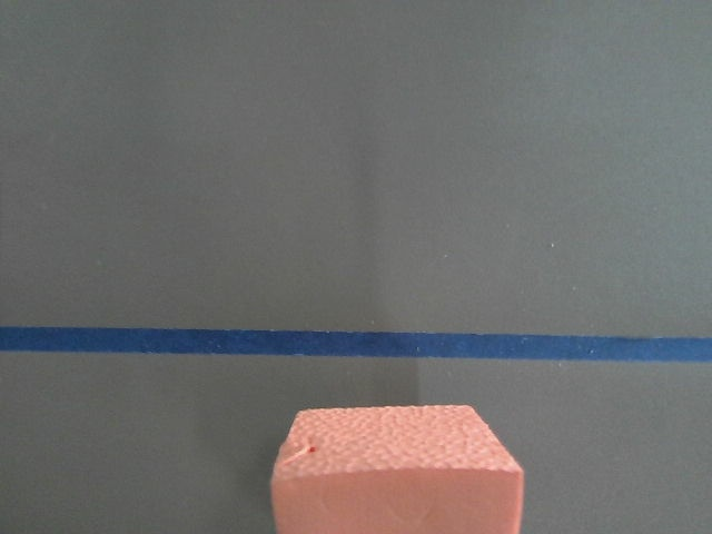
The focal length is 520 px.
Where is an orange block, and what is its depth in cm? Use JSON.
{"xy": [394, 470], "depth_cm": 12.5}
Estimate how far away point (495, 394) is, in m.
0.21
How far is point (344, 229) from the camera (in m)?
0.21
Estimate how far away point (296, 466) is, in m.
0.13
